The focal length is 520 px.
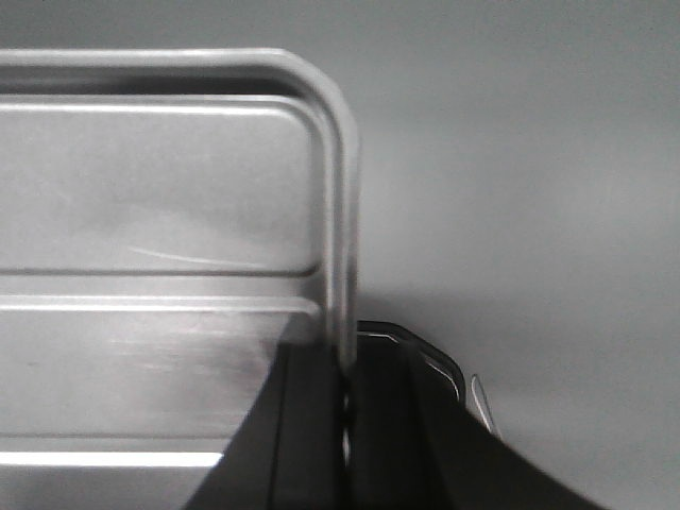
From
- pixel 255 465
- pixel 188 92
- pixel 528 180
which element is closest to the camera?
pixel 255 465

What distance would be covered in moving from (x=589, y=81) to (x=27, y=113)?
1053 mm

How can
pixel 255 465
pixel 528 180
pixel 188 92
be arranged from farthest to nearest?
pixel 528 180
pixel 188 92
pixel 255 465

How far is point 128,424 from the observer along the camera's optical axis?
13.4cm

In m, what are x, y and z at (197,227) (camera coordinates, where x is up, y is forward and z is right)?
(0.002, 0.115, -0.031)

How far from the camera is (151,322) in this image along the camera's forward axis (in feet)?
0.411

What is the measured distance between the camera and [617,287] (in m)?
0.961

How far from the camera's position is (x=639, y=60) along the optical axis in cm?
99.5

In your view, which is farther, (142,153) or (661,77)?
(661,77)

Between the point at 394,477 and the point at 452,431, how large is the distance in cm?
1.1

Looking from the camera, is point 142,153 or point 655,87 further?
point 655,87

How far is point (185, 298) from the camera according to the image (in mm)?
122

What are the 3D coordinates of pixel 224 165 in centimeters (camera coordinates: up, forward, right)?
(1.5, 11.1, -2.4)

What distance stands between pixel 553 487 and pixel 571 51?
1.062 meters

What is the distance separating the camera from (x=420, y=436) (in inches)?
3.15

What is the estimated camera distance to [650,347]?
0.963 metres

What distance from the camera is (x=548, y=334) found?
0.945 metres

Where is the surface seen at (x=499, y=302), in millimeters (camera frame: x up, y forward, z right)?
(-117, 947, 288)

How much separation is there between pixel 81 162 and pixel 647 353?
1071mm

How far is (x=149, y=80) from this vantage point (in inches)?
4.21

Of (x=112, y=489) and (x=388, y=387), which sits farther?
(x=112, y=489)

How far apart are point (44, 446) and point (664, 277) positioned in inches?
42.17

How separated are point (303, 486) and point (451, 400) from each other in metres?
0.030
